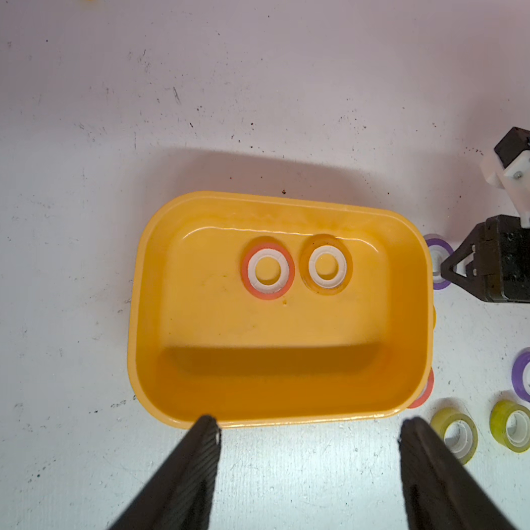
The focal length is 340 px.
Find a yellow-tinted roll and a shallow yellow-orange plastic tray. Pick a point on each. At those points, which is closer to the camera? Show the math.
Yellow-tinted roll: at (513, 423), depth: about 37.2 cm
Shallow yellow-orange plastic tray: at (308, 356), depth: about 33.4 cm
Compare the depths: 33.4 < 37.2
Closer to the camera: shallow yellow-orange plastic tray
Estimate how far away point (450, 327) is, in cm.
37.8
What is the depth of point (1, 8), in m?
0.293
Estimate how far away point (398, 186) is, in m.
0.377
